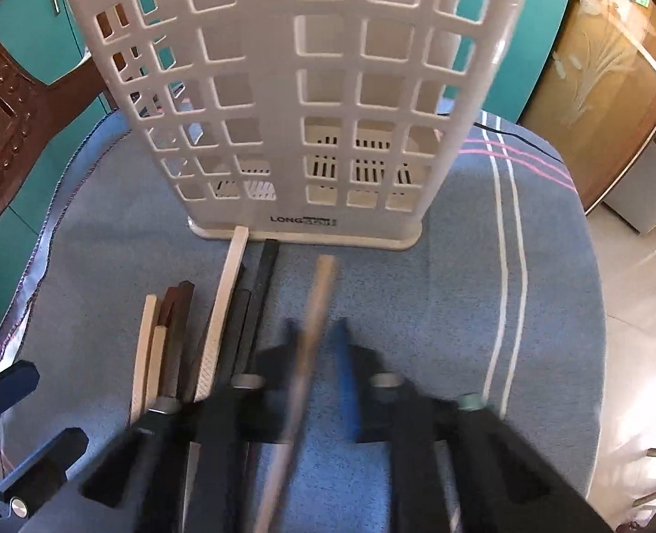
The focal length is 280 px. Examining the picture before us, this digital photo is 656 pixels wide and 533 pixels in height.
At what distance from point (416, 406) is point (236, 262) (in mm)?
105

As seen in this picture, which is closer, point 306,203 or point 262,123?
point 262,123

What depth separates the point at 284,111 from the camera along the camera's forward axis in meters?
0.081

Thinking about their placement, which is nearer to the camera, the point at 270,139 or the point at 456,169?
the point at 270,139

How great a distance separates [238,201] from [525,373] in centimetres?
17.6

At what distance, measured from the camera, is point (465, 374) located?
4.75 inches

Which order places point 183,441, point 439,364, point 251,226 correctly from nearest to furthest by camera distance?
1. point 183,441
2. point 439,364
3. point 251,226

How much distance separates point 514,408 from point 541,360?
0.033 metres

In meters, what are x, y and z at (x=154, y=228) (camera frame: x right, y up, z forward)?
(-0.109, 0.023, 0.152)

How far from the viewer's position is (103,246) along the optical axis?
145 millimetres

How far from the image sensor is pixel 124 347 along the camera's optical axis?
120 mm

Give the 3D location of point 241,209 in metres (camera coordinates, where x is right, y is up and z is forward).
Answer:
(-0.043, 0.028, 0.132)

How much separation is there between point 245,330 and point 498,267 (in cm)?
14.4

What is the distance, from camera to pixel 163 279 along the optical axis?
138 mm

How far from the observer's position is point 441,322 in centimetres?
13.2

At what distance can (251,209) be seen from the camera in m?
0.132

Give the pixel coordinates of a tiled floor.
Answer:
(632, 289)

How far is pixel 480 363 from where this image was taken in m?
0.123
